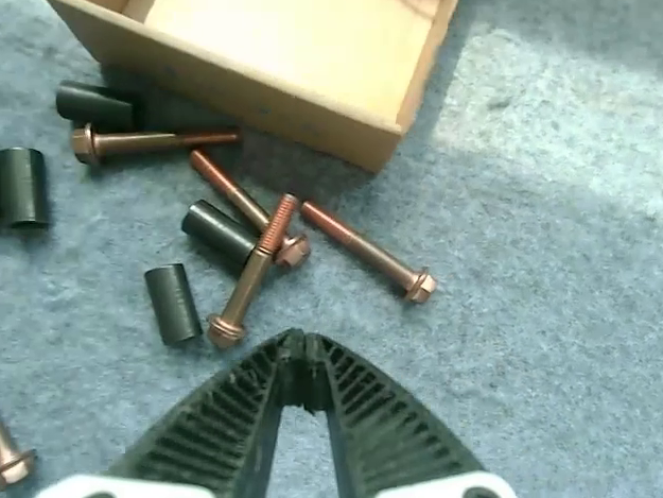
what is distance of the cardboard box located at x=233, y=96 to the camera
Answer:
roughly 22 centimetres
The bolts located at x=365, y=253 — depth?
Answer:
roughly 23 centimetres
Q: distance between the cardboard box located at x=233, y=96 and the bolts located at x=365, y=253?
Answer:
roughly 9 centimetres
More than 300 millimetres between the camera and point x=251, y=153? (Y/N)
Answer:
N
